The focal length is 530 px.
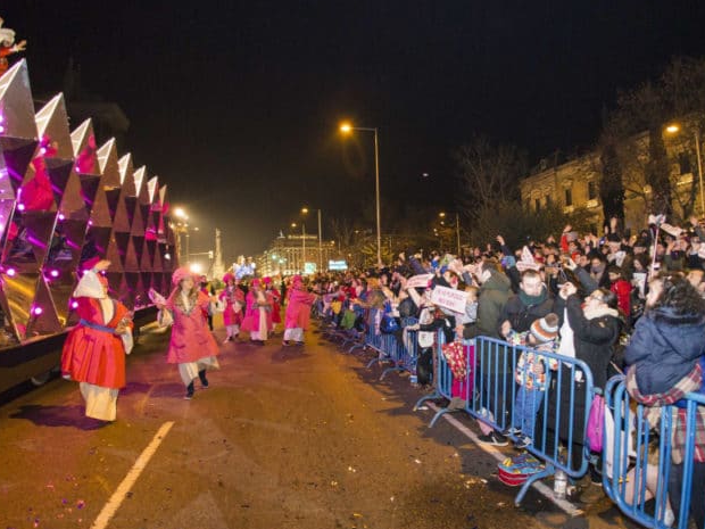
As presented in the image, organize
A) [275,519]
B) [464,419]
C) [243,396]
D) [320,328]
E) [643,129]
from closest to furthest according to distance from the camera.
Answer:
[275,519] → [464,419] → [243,396] → [320,328] → [643,129]

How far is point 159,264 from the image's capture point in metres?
20.8

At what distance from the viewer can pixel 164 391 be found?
8.87m

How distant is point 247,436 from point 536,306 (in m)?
3.63

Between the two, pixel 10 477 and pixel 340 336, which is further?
pixel 340 336

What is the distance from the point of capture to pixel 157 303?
28.1 feet

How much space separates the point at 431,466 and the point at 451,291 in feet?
7.49

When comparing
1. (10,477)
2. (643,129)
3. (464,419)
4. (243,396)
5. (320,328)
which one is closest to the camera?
(10,477)

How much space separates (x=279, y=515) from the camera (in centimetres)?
413

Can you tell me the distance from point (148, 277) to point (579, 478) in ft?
57.9

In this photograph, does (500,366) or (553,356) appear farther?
(500,366)

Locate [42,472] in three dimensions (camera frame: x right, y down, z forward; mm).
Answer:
(-2958, 2006, 5234)

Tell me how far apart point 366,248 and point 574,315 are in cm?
5106

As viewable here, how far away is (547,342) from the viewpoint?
16.2 ft

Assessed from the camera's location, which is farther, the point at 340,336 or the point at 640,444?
the point at 340,336

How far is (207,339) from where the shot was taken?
8697mm

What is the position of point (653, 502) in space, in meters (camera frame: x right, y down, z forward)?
(2.30, 1.81, 3.81)

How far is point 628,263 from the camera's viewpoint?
9.98 metres

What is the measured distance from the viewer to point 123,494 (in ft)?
15.2

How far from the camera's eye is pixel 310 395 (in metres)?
8.40

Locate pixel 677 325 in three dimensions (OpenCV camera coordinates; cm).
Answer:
(210, 40, 325)

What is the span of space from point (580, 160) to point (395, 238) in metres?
22.4

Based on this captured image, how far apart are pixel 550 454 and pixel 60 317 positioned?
9.20 meters
